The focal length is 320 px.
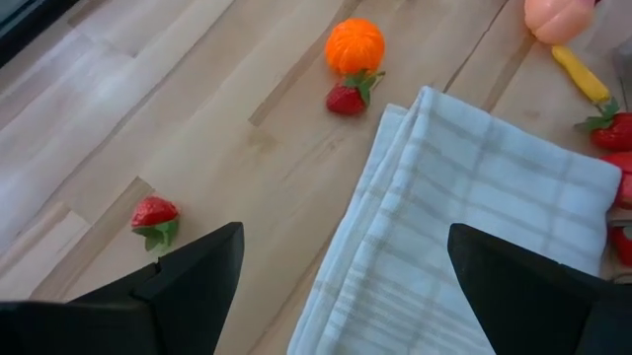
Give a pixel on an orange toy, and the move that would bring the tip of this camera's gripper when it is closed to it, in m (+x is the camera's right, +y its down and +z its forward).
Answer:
(353, 44), offset (0.019, -0.135, 0.161)

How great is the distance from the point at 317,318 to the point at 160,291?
176 mm

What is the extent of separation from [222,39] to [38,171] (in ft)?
0.667

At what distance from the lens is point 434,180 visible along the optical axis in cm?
23.8

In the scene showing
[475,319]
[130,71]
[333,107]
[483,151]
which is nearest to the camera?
[475,319]

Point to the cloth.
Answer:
(464, 217)

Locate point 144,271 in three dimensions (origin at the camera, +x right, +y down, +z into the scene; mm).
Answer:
(-38, 20, 70)

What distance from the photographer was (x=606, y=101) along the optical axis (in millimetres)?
286

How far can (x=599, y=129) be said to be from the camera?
0.268 meters

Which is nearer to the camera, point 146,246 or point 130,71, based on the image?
point 146,246

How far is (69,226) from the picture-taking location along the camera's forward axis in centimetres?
26.4

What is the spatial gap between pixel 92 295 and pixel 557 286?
9.2 centimetres

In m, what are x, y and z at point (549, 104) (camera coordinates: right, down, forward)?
(0.213, -0.071, 0.292)

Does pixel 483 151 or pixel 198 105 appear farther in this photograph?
pixel 198 105

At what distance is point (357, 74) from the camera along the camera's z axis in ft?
0.900

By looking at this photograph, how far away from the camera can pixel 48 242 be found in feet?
0.854

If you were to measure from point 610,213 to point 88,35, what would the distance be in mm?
493

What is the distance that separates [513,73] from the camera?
30.1cm

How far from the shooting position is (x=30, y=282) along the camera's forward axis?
0.252 meters
